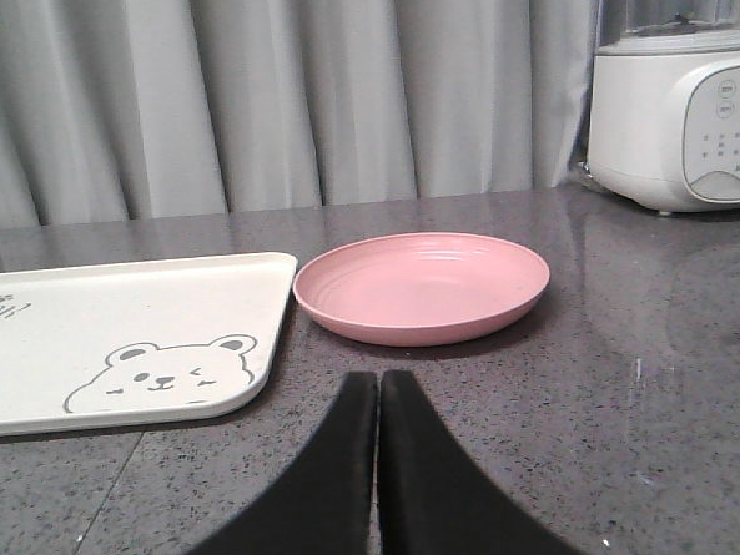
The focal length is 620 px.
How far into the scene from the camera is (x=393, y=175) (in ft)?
2.703

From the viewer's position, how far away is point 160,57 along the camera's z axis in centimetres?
76.0

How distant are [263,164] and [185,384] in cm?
48.2

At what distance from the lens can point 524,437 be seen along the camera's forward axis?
1.079 ft

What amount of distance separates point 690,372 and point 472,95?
1.695 feet

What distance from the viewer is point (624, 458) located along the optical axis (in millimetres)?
308

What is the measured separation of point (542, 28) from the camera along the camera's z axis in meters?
0.769

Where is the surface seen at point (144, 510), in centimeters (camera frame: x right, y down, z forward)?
(-10.7, 11.1, 30.2)

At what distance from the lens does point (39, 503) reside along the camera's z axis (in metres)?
0.313

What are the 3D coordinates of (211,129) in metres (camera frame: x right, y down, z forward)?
(-0.203, -0.190, 0.795)

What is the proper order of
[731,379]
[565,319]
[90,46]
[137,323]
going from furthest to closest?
[90,46] > [137,323] > [565,319] > [731,379]

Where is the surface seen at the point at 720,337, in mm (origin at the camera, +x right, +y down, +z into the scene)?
(232, 40, 410)

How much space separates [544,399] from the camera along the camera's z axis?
1.179 ft

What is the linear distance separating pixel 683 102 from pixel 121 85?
649 mm

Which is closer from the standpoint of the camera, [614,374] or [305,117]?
[614,374]

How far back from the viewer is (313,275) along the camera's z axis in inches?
20.33

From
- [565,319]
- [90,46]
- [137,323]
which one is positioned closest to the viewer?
[565,319]

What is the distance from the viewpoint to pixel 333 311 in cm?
47.9

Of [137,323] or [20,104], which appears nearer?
[137,323]

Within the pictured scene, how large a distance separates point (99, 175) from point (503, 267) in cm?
56.6

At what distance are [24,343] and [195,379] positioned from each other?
0.552 ft

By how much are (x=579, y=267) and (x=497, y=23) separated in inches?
14.33
